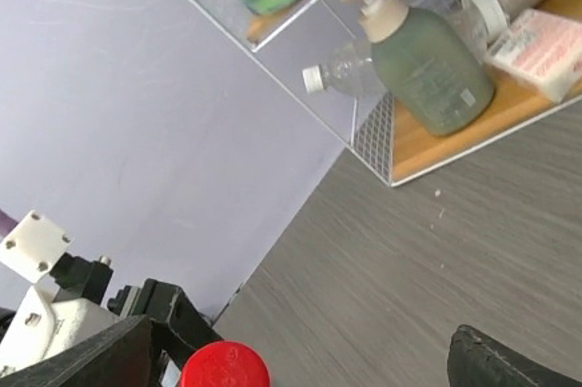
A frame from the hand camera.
**Question:** To get the bottle near (425, 63) sliding toward the red cap near (226, 383), which side of it do I hit, right or left, camera view?
(A) left
(B) right
**Answer:** (B) right

**Question:** After turning this image a quarter turn counterclockwise, is the red cap near (226, 383) above or below the bottle near (425, 63)?
(A) below
(B) above
**Answer:** (A) below

**Question:** Scanning upward from the bottom edge of the image, which of the red cap near (226, 383) or the bottle near (425, 63) do you hit last?
(A) the red cap
(B) the bottle
**Answer:** (B) the bottle

**Question:** When rendering a z-buffer whose values increase with distance from the camera, which has the larger value, the bottle near (425, 63) or the red cap near (226, 383)?
(A) the red cap
(B) the bottle
**Answer:** (B) the bottle

